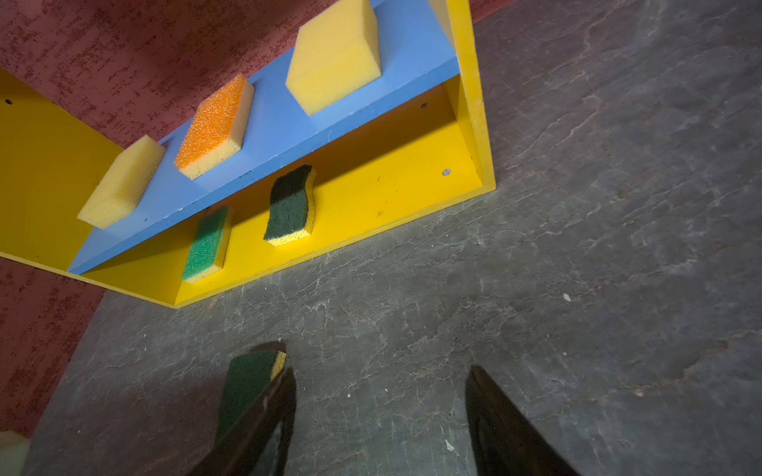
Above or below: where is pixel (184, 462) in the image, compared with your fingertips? Below
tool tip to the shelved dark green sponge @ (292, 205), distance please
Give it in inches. Roughly 12.2 inches
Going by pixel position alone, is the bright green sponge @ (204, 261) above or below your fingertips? Above
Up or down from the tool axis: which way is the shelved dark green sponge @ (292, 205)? Down
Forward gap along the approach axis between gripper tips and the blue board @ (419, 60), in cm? Roughly 16.1 centimetres
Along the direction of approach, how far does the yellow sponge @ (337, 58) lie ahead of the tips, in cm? Roughly 16.5 centimetres
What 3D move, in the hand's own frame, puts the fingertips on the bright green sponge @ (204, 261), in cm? 26.4 centimetres left; 13.0 centimetres down; 28.2 centimetres forward
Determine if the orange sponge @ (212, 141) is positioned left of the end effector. Yes
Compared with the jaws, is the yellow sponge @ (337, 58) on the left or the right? Left
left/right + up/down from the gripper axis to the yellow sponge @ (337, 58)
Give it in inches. 1.2 inches left; 4.2 inches up
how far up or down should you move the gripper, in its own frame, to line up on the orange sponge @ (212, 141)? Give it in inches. 1.9 inches up
